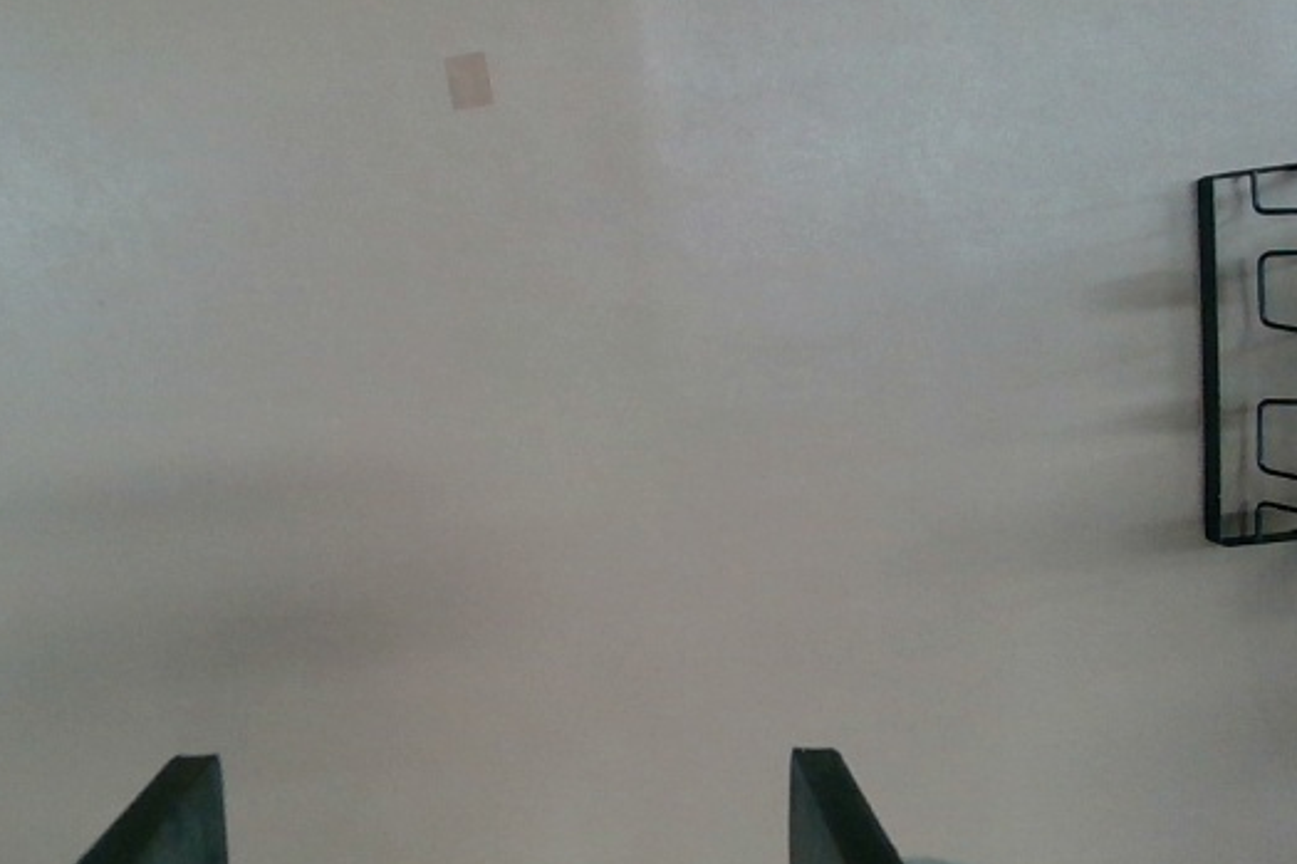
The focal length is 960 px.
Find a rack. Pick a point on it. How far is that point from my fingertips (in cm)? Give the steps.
Where the fingertips would meet: pixel (511, 769), depth ≈ 16.4 cm
Rack: pixel (1275, 228), depth ≈ 57.0 cm
Forward = object depth − fingertip depth = 57.0 − 16.4 = 40.6 cm
Right of the fingertips ≈ 43.3 cm
Down from the fingertips ≈ -16.9 cm
Straight-line distance = √(forward² + right² + down²) = √(40.6² + 43.3² + (-16.9)²) = 61.7 cm
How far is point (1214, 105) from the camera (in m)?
0.561
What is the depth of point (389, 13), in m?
0.547
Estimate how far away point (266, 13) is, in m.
0.546
